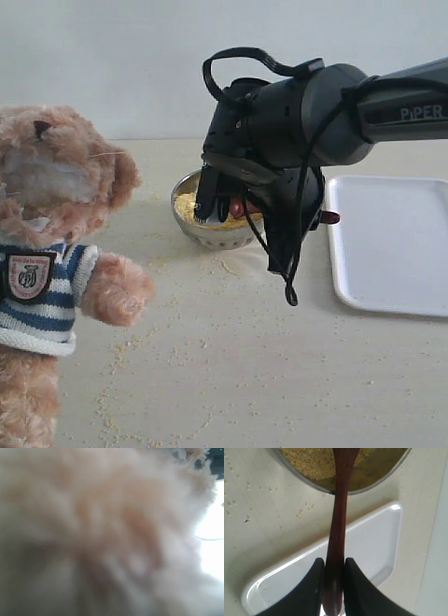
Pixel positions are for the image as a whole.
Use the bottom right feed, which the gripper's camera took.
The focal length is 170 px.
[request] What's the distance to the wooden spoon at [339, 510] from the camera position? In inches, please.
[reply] Approx. 4.2in.
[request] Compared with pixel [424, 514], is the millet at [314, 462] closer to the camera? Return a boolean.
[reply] True
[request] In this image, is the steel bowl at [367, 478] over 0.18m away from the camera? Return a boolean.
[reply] False
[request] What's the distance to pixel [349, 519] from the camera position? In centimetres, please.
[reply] Approx. 23.5cm.
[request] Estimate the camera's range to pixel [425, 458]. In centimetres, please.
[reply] Approx. 28.2cm.
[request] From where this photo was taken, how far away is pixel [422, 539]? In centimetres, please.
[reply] Approx. 42.7cm.
